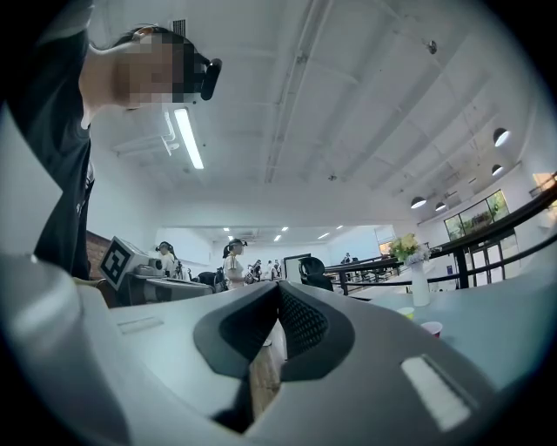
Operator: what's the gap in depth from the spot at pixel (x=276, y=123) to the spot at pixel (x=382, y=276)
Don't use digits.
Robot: One hundred sixty-two centimetres.
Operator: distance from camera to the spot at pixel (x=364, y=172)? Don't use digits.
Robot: Three hundred seventy-four centimetres.
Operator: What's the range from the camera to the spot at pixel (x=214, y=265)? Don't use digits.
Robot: Five hundred thirty-three centimetres.
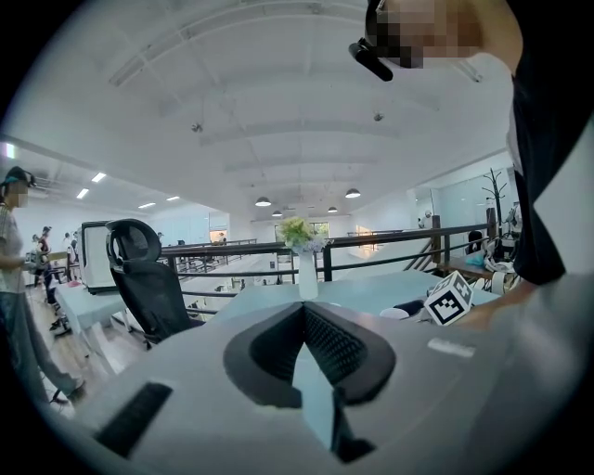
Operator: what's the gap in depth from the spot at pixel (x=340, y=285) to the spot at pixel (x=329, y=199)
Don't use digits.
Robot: Five hundred forty-one centimetres.
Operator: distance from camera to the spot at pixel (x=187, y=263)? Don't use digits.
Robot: Three hundred five centimetres.
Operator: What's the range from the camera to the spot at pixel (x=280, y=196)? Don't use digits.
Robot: Five hundred ninety-two centimetres.
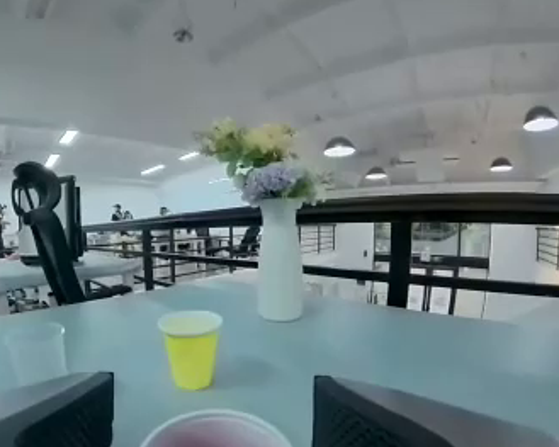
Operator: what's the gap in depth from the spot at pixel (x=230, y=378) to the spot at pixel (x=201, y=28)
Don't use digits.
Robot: Two hundred sixty-nine centimetres.
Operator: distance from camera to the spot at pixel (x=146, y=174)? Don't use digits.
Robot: Four hundred eighty-eight centimetres.
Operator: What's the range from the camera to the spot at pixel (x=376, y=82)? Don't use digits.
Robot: Four hundred thirty centimetres.
